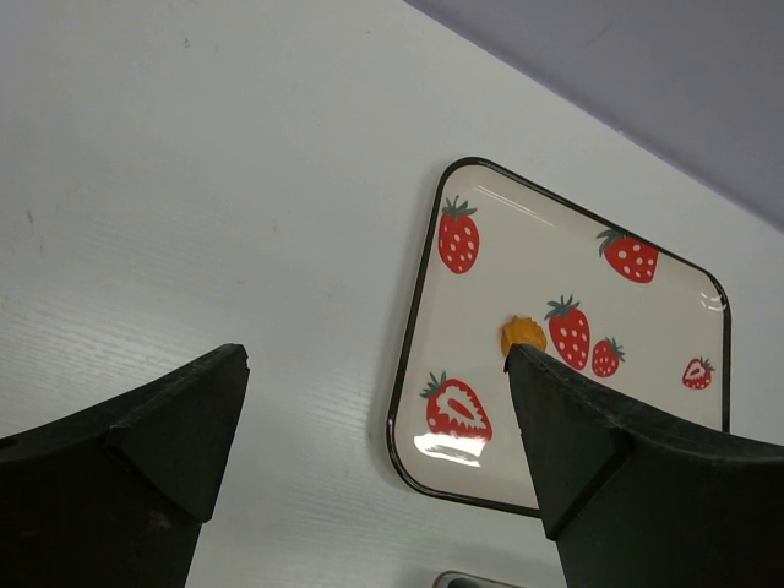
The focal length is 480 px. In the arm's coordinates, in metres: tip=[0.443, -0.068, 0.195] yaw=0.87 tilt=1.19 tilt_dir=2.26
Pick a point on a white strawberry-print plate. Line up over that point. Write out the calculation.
White strawberry-print plate: pixel (627, 312)
Spot straight below the gripper: (272, 393)
Gap right in the picture ≈ 0.321 m
Gap up in the picture ≈ 0.082 m
Picture right, in the arm's axes = (cos(yaw), sin(yaw)) = (cos(0.87), sin(0.87)) = (0.645, 0.764)
Picture up, in the arm's axes = (-sin(yaw), cos(yaw)) = (-0.764, 0.645)
Move = gap right × picture right + gap up × picture up = 0.321 × (0.645, 0.764) + 0.082 × (-0.764, 0.645) = (0.144, 0.298) m
Target = tip + move = (0.443, -0.068) + (0.144, 0.298) = (0.587, 0.230) m
Distance to move = √(0.144² + 0.298²) = 0.331 m
Lined up before the move (within 0.02 m)? 0.331 ≥ 0.02, so no
